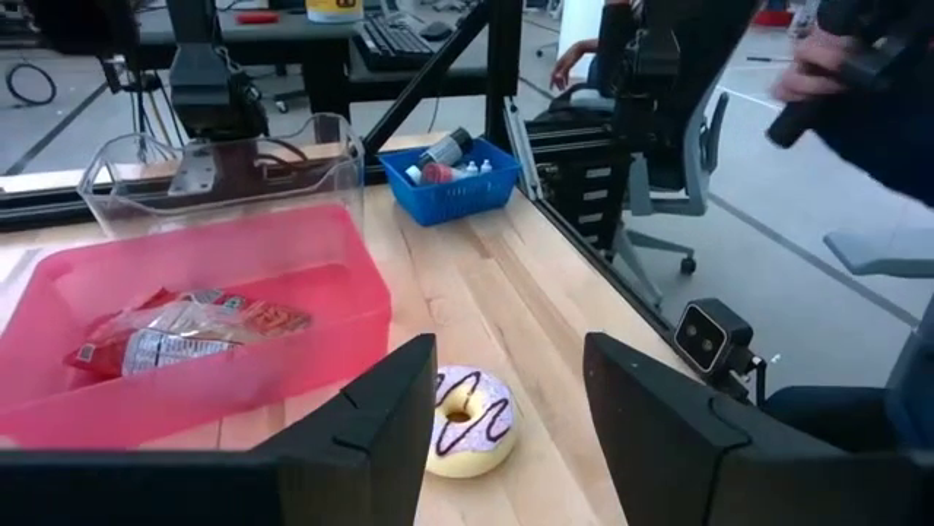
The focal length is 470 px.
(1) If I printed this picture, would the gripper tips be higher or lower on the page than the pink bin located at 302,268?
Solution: lower
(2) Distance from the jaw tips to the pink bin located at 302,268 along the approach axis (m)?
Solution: 0.353
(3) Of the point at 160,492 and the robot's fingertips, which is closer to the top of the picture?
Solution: the robot's fingertips
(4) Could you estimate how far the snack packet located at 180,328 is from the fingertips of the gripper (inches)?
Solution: 13.5
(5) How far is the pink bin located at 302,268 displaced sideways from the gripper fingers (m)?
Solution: 0.182 left
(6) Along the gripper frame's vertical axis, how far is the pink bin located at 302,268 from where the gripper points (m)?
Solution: 0.109 down
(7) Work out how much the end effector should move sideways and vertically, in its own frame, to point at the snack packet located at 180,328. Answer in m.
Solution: 0.234 left; 0.111 down
